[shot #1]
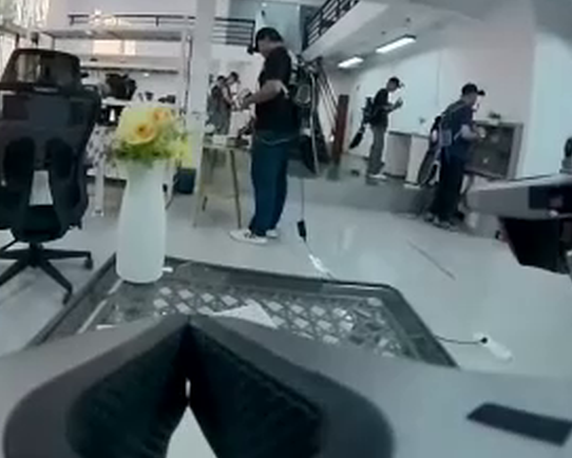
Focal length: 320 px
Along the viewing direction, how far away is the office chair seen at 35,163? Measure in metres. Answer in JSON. {"answer_m": 1.02}
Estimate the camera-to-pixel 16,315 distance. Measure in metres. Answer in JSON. {"answer_m": 1.13}
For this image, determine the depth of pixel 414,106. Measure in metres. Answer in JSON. {"answer_m": 5.27}
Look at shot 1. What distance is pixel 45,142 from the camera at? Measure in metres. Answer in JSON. {"answer_m": 1.04}
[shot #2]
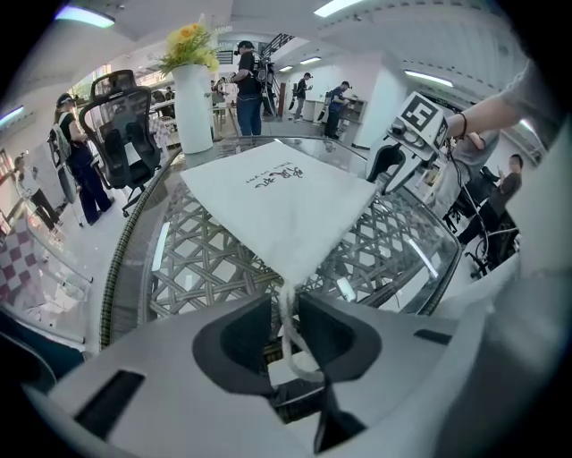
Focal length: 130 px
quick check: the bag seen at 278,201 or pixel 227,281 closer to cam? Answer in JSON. {"answer": "pixel 227,281"}
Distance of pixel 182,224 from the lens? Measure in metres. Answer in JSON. {"answer_m": 0.16}
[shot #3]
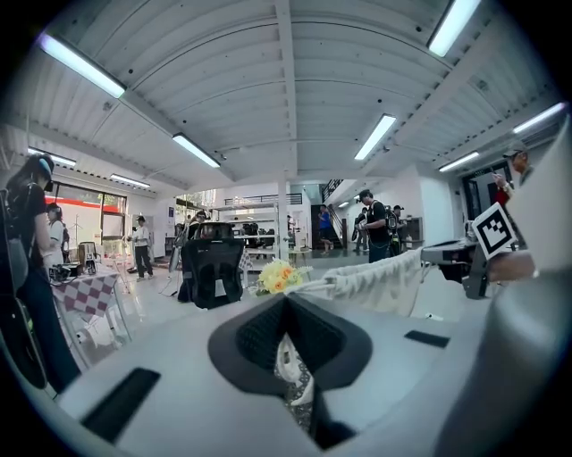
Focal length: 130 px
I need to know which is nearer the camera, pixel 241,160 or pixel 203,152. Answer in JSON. {"answer": "pixel 203,152"}
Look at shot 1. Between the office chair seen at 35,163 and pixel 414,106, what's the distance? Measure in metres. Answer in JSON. {"answer_m": 5.65}
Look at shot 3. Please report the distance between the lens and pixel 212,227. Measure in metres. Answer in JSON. {"answer_m": 1.06}
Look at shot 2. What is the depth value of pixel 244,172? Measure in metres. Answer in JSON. {"answer_m": 0.23}
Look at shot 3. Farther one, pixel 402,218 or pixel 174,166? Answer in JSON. {"answer": "pixel 402,218"}
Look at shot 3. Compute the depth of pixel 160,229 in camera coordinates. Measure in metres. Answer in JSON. {"answer_m": 4.08}
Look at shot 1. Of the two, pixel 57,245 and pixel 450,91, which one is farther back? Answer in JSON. {"answer": "pixel 450,91"}
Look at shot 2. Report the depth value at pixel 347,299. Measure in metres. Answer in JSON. {"answer_m": 0.13}
